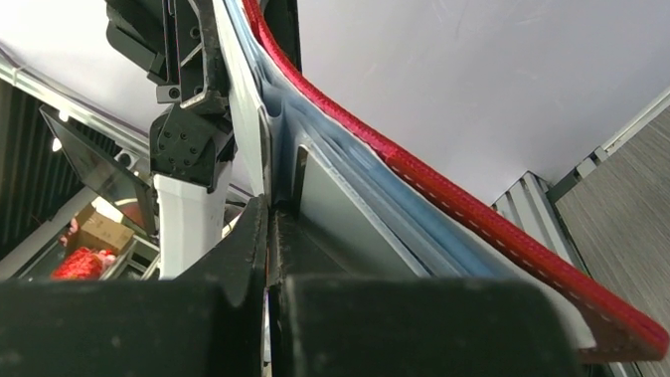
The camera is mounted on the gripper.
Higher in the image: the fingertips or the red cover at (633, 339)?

the fingertips

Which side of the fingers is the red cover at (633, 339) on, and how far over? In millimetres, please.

right: 65

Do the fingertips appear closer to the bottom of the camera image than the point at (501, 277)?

no

